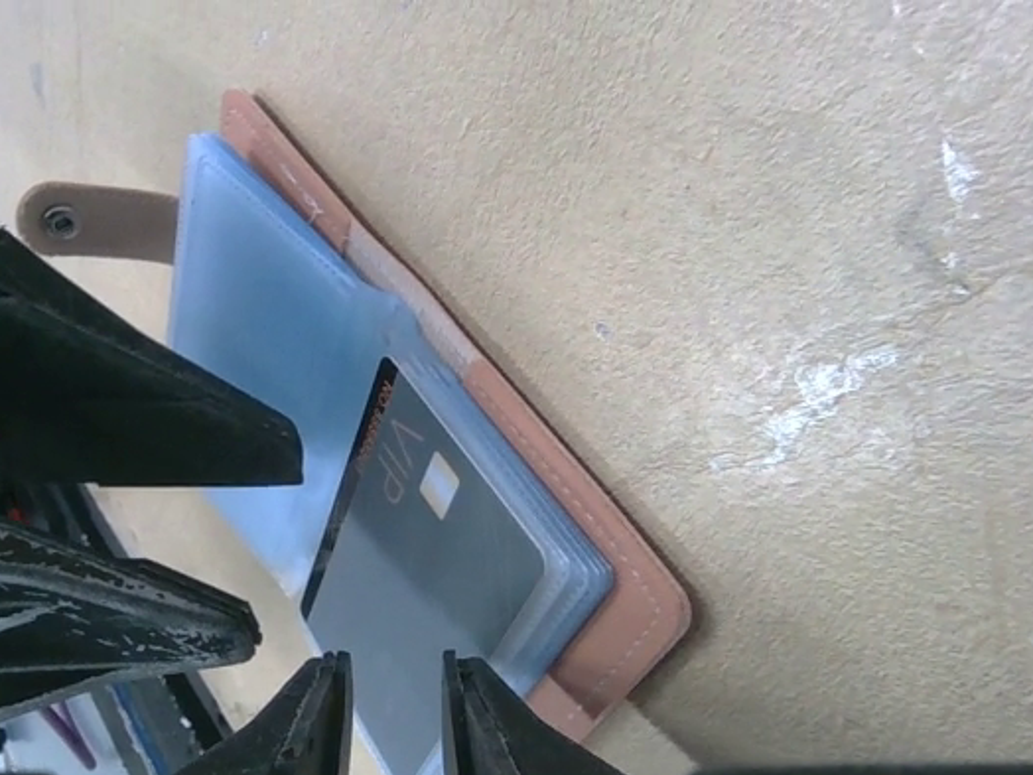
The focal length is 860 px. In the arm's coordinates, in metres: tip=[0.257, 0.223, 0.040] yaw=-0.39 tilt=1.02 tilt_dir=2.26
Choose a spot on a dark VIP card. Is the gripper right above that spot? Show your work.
Dark VIP card: pixel (430, 563)
Going straight down, the gripper lands at: (537, 638)
Error right in the image ≈ -0.017 m
Error up in the image ≈ 0.013 m
Image right, in the arm's axes = (cos(yaw), sin(yaw)) = (cos(-0.39), sin(-0.39)) = (0.925, -0.380)
Image up, in the arm's axes = (-sin(yaw), cos(yaw)) = (0.380, 0.925)
Move = error right × image right + error up × image up = -0.017 × (0.925, -0.380) + 0.013 × (0.380, 0.925) = (-0.011, 0.018) m
New position = tip + move = (0.257, 0.223) + (-0.011, 0.018) = (0.246, 0.241) m
Distance to move = √((-0.011)² + 0.018²) = 0.021 m
Lined up (within 0.02 m)? 0.021 ≥ 0.02, so no
